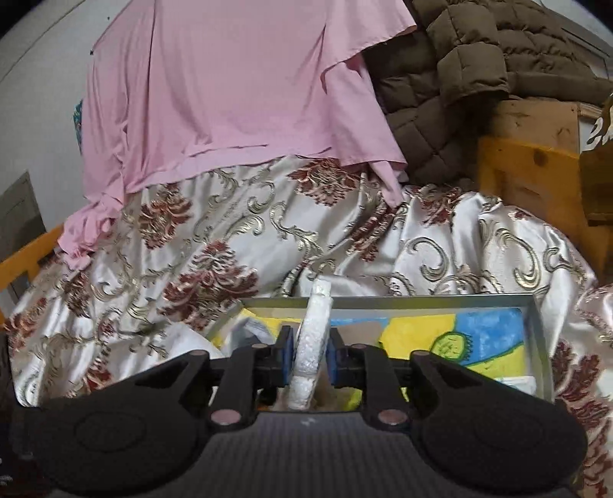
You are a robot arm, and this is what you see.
> What distance separates the spot at (340, 384) from the spot at (389, 290) in metres? Leave out the unit.
0.263
> What distance separates the spot at (154, 198) from the spot at (341, 316) in metres? Leave out the unit.
0.542
> What distance separates the spot at (449, 345) from the spot at (296, 84) in metres? Leave out the unit.
0.838
